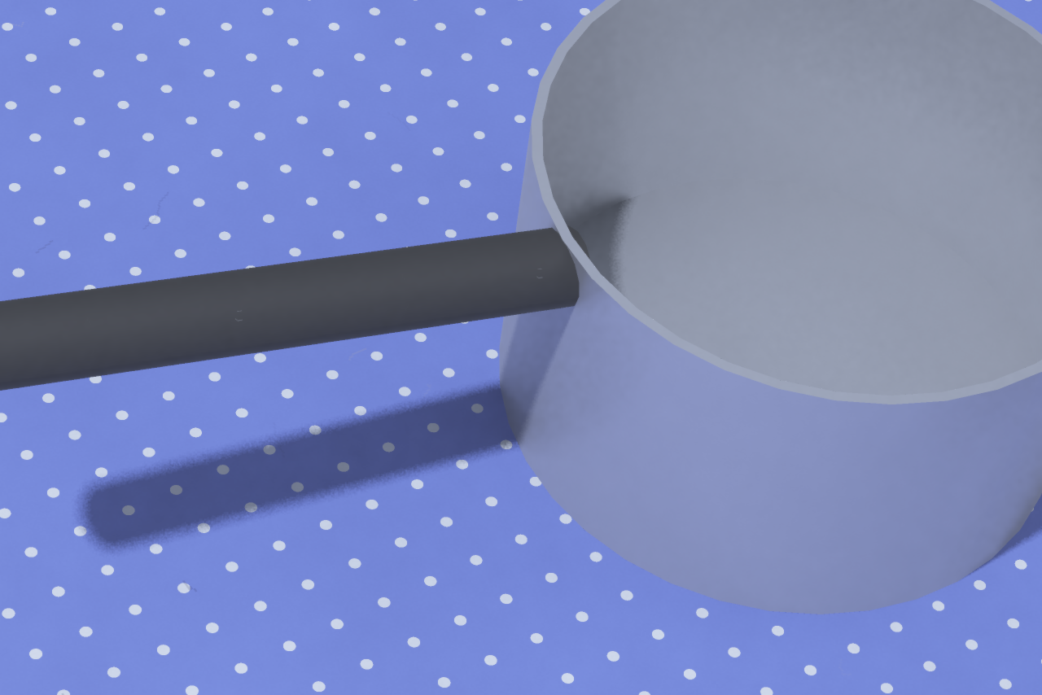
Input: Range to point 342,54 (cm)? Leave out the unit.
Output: 108.9
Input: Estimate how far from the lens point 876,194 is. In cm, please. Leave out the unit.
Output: 106.6
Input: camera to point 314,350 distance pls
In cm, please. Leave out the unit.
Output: 100.9
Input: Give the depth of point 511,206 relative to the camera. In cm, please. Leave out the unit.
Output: 105.6
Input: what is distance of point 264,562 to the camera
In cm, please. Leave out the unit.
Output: 95.7
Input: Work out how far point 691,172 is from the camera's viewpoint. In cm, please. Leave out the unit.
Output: 106.3
